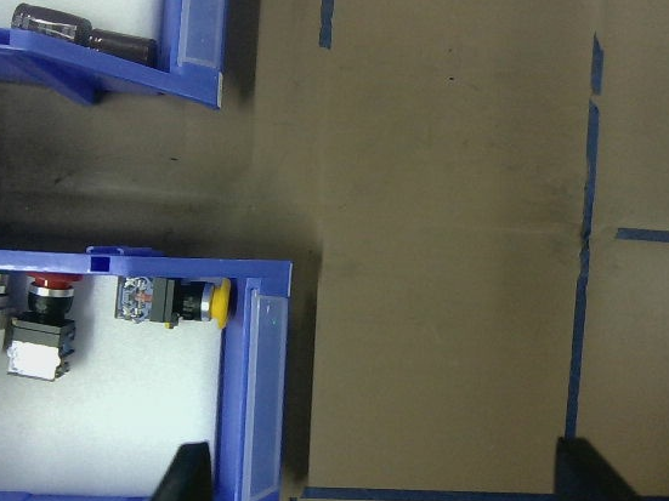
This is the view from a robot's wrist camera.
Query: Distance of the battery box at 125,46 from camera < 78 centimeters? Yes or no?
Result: Yes
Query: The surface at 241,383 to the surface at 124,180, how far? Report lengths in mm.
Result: 192 millimeters
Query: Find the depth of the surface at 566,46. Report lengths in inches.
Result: 19 inches
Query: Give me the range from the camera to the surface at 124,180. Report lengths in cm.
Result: 45 centimeters
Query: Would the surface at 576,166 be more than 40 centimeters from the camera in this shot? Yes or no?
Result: Yes
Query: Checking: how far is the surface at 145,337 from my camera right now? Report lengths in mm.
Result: 441 millimeters
